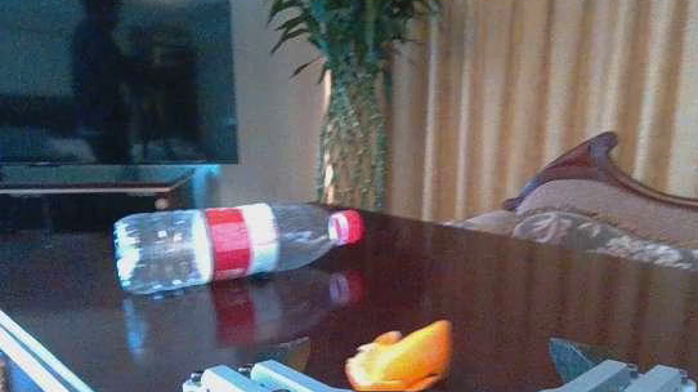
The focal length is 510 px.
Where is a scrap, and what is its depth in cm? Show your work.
Position in the image: (402, 357)
Edges: (347, 374), (451, 351)
Apparent size = sqrt((451 - 347)^2 + (374 - 351)^2) = 107 px
Real size: about 5.6 cm
Depth = focal length * real size / apparent size = 510 * 5.6 / 107 = 26.7 cm
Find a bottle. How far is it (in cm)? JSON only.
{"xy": [232, 244], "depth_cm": 40.2}
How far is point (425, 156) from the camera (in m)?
2.686
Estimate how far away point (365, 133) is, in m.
2.107
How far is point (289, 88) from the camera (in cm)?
280.0
